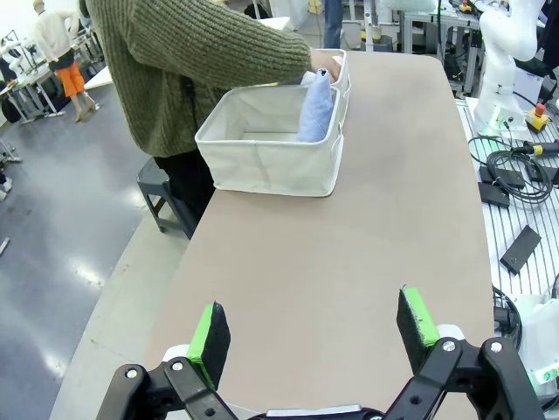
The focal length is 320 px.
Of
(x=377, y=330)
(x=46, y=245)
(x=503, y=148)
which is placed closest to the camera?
(x=377, y=330)

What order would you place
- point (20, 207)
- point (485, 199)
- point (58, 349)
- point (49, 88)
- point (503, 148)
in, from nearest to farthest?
point (485, 199)
point (503, 148)
point (58, 349)
point (20, 207)
point (49, 88)

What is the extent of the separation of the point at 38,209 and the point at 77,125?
135.1 centimetres

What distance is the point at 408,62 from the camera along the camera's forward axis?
977 mm

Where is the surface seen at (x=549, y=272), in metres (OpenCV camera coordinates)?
(0.682, 0.147, 0.575)

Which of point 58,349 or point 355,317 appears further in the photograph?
point 58,349

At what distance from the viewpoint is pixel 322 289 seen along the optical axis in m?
0.532

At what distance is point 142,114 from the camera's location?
71.5 cm

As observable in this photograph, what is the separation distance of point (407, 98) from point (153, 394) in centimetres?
94.9

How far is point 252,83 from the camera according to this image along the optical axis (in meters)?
0.594

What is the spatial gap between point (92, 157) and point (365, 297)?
289.8 centimetres

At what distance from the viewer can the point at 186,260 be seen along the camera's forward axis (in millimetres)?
616

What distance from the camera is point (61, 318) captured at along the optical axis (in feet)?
5.096

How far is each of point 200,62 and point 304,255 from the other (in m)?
0.407

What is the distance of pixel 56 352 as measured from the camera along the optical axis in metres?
1.413

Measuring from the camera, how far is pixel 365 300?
504 mm

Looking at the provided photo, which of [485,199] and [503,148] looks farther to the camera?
[503,148]

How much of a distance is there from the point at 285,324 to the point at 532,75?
2.239 meters

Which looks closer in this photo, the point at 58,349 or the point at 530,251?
the point at 530,251

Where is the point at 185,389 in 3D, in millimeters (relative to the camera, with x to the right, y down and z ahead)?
(-26, 48, 76)

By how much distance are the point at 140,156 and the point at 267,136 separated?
200.5 centimetres

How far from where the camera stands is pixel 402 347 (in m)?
0.442

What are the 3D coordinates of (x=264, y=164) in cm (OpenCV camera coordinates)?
(-2.8, -9.8, 62.5)
